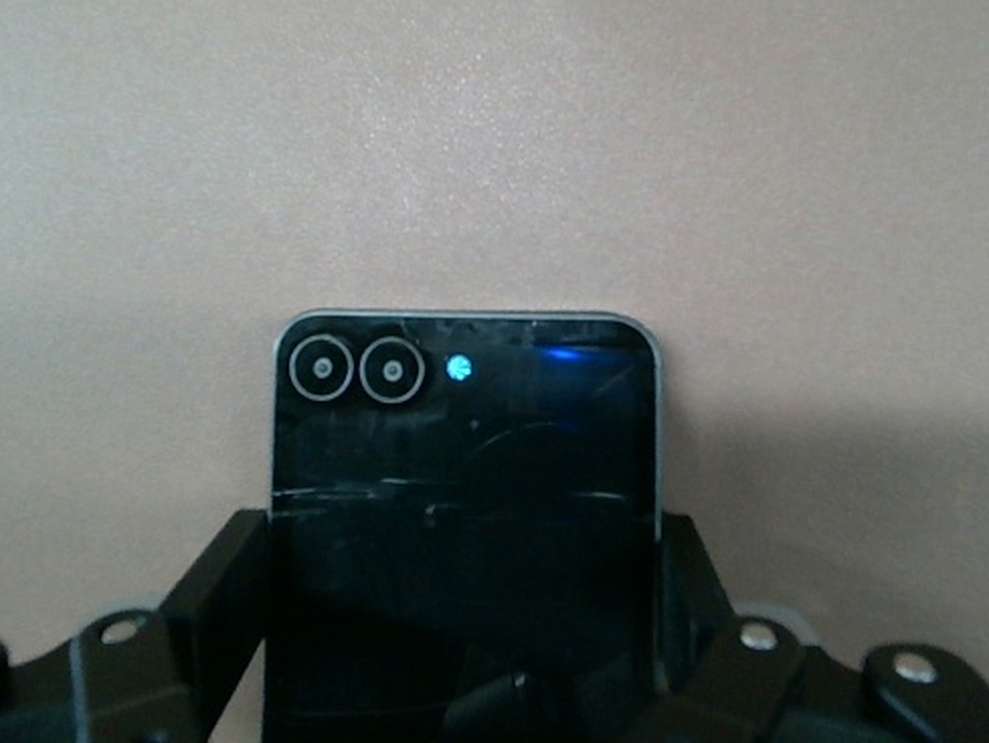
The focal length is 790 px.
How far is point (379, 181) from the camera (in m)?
0.166
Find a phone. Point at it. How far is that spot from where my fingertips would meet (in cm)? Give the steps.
Where the fingertips would meet: at (469, 545), depth ≈ 16.4 cm
Phone: at (464, 511), depth ≈ 14.5 cm
Ahead = object depth − fingertip depth = 14.5 − 16.4 = -1.9 cm
Right of the fingertips ≈ 0.0 cm
Down from the fingertips ≈ -1.3 cm
Distance = √(ahead² + right² + down²) = √((-1.9)² + 0.0² + (-1.3)²) = 2.3 cm
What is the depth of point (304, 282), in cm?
16.7
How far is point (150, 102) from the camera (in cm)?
17.4
